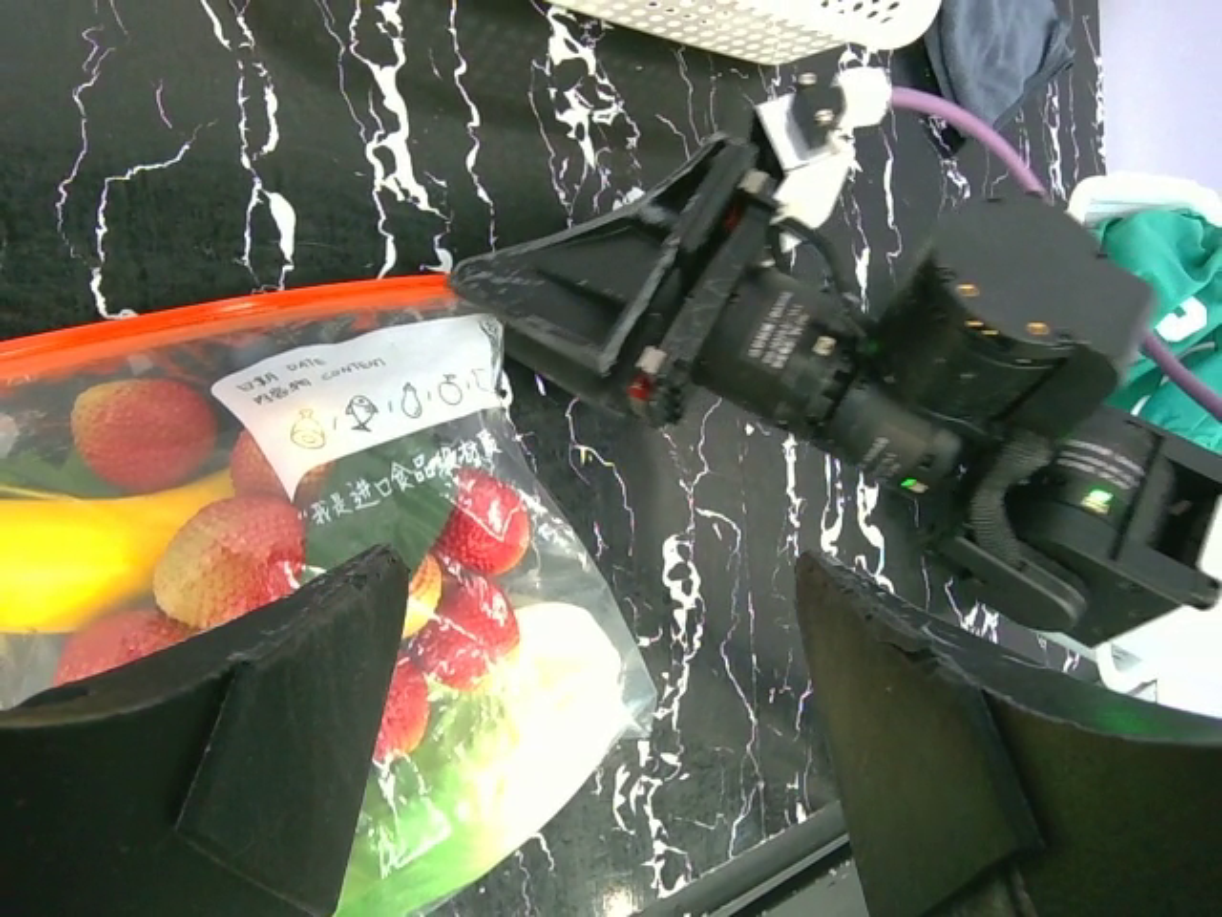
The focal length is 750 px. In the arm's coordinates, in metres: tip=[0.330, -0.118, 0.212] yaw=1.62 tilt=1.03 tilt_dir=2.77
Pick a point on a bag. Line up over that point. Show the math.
Bag: at (201, 457)
Going straight down, the gripper lands at: (423, 532)
Offset right in the image ≈ -0.061 m
Offset up in the image ≈ 0.022 m
Image right, in the arm's axes = (cos(yaw), sin(yaw)) = (cos(1.62), sin(1.62)) = (-0.049, 0.999)
Image up, in the arm's axes = (-sin(yaw), cos(yaw)) = (-0.999, -0.049)
Move = offset right × image right + offset up × image up = -0.061 × (-0.049, 0.999) + 0.022 × (-0.999, -0.049) = (-0.019, -0.062) m
New position = tip + move = (0.330, -0.118) + (-0.019, -0.062) = (0.311, -0.180) m
Distance to move = √((-0.019)² + (-0.062)²) = 0.065 m
Lined up before the move (within 0.02 m)? 0.065 ≥ 0.02, so no
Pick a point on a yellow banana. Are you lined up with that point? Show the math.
Yellow banana: at (79, 558)
Going straight down, the gripper lands at: (423, 532)
Offset right in the image ≈ -0.089 m
Offset up in the image ≈ -0.006 m
Image right, in the arm's axes = (cos(yaw), sin(yaw)) = (cos(1.62), sin(1.62)) = (-0.049, 0.999)
Image up, in the arm's axes = (-sin(yaw), cos(yaw)) = (-0.999, -0.049)
Move = offset right × image right + offset up × image up = -0.089 × (-0.049, 0.999) + (-0.006) × (-0.999, -0.049) = (0.010, -0.089) m
New position = tip + move = (0.330, -0.118) + (0.010, -0.089) = (0.340, -0.207) m
Distance to move = √(0.010² + (-0.089)²) = 0.090 m
Lined up (within 0.02 m)? 0.090 ≥ 0.02, so no
